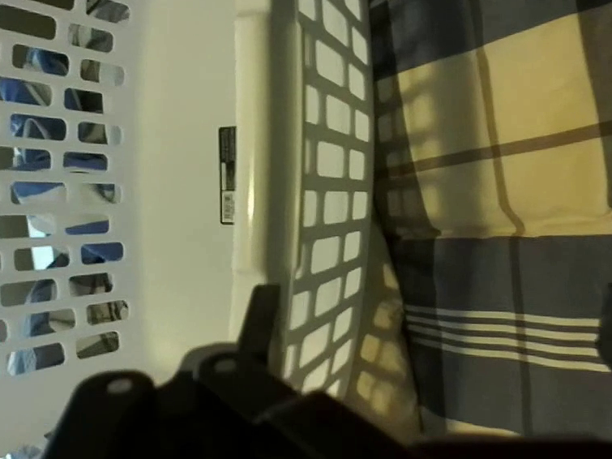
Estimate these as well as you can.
Q: Measured from the camera, is the surface at x=95, y=388 farther than the surface at x=255, y=75? Yes or no?
A: no
Q: Measured from the camera, is the surface at x=249, y=242 farther than the surface at x=461, y=320? Yes or no?
A: no
Q: Measured from the camera, is the surface at x=588, y=53 farther than the surface at x=468, y=193? Yes or no?
A: no
Q: What is the depth value of the surface at x=387, y=178?
A: 0.539 meters
